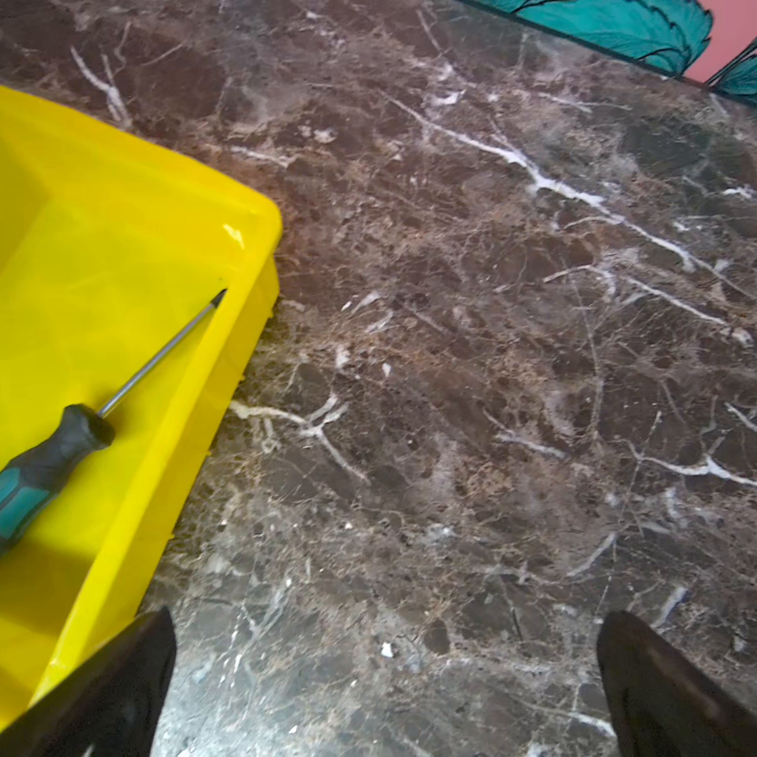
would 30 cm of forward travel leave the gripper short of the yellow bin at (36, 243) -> no
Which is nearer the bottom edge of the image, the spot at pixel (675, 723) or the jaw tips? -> the spot at pixel (675, 723)
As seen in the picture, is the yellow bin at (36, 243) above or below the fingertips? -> above
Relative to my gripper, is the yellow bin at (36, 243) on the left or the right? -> left
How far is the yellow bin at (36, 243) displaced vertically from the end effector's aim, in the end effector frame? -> 4.5 cm up
